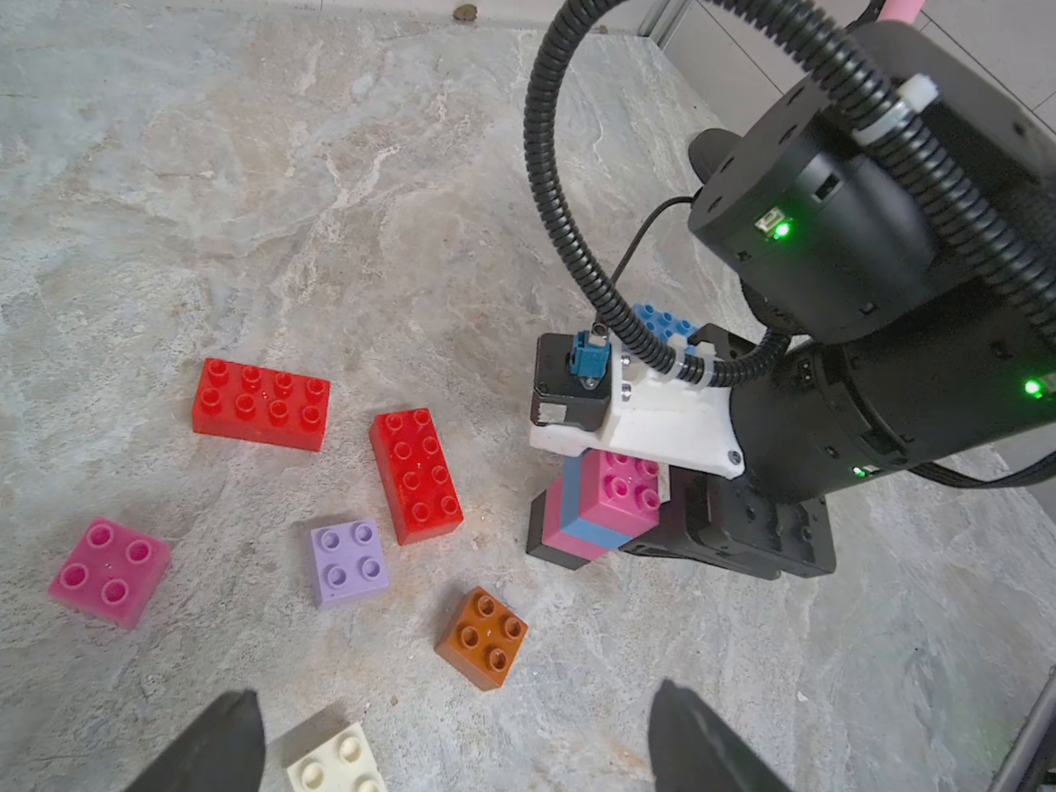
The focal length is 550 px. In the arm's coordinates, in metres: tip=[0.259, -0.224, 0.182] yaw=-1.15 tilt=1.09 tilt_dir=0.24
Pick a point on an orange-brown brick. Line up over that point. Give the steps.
Orange-brown brick: pixel (480, 636)
Where the gripper would land: (328, 753)
Error right in the image ≈ 0.063 m
Error up in the image ≈ 0.043 m
Image right, in the arm's axes = (cos(yaw), sin(yaw)) = (cos(-1.15), sin(-1.15)) = (0.408, -0.913)
Image up, in the arm's axes = (-sin(yaw), cos(yaw)) = (0.913, 0.408)
Move = error right × image right + error up × image up = 0.063 × (0.408, -0.913) + 0.043 × (0.913, 0.408) = (0.065, -0.040) m
Target = tip + move = (0.259, -0.224) + (0.065, -0.040) = (0.324, -0.264) m
Length of the move = √(0.065² + (-0.040)²) = 0.076 m
Lined up already (within 0.02 m)? 0.076 ≥ 0.02, so no
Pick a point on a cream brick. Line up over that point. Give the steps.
Cream brick: pixel (339, 784)
Where the gripper would land: (328, 753)
Error right in the image ≈ 0.006 m
Error up in the image ≈ -0.009 m
Image right, in the arm's axes = (cos(yaw), sin(yaw)) = (cos(-1.15), sin(-1.15)) = (0.408, -0.913)
Image up, in the arm's axes = (-sin(yaw), cos(yaw)) = (0.913, 0.408)
Move = error right × image right + error up × image up = 0.006 × (0.408, -0.913) + (-0.009) × (0.913, 0.408) = (-0.006, -0.009) m
Target = tip + move = (0.259, -0.224) + (-0.006, -0.009) = (0.253, -0.233) m
Length of the move = √((-0.006)² + (-0.009)²) = 0.011 m
Lined up already (within 0.02 m)? 0.011 < 0.02, so yes
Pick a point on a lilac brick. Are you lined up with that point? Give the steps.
Lilac brick: pixel (347, 561)
Where the gripper would land: (328, 753)
Error right in the image ≈ -0.001 m
Error up in the image ≈ 0.069 m
Image right, in the arm's axes = (cos(yaw), sin(yaw)) = (cos(-1.15), sin(-1.15)) = (0.408, -0.913)
Image up, in the arm's axes = (-sin(yaw), cos(yaw)) = (0.913, 0.408)
Move = error right × image right + error up × image up = -0.001 × (0.408, -0.913) + 0.069 × (0.913, 0.408) = (0.063, 0.029) m
Target = tip + move = (0.259, -0.224) + (0.063, 0.029) = (0.322, -0.195) m
Length of the move = √(0.063² + 0.029²) = 0.069 m
Lined up (within 0.02 m)? 0.069 ≥ 0.02, so no
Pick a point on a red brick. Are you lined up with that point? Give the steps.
Red brick: pixel (418, 474)
Where the gripper would land: (328, 753)
Error right in the image ≈ 0.030 m
Error up in the image ≈ 0.114 m
Image right, in the arm's axes = (cos(yaw), sin(yaw)) = (cos(-1.15), sin(-1.15)) = (0.408, -0.913)
Image up, in the arm's axes = (-sin(yaw), cos(yaw)) = (0.913, 0.408)
Move = error right × image right + error up × image up = 0.030 × (0.408, -0.913) + 0.114 × (0.913, 0.408) = (0.116, 0.019) m
Target = tip + move = (0.259, -0.224) + (0.116, 0.019) = (0.375, -0.205) m
Length of the move = √(0.116² + 0.019²) = 0.118 m
Lined up (within 0.02 m)? 0.118 ≥ 0.02, so no
